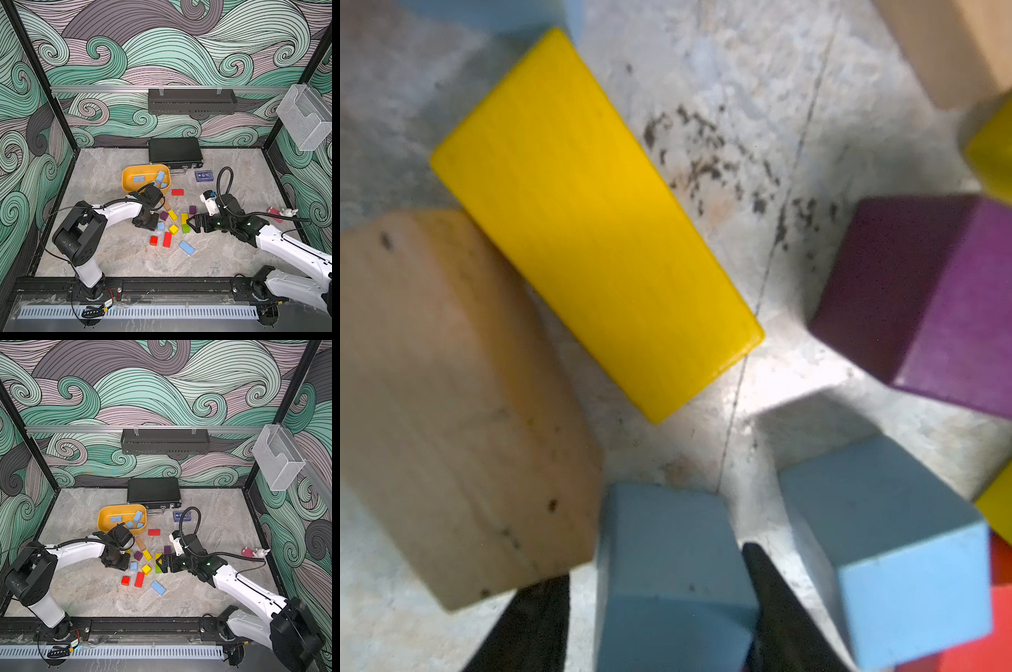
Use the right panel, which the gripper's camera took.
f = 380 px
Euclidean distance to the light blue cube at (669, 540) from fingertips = 1.7 cm
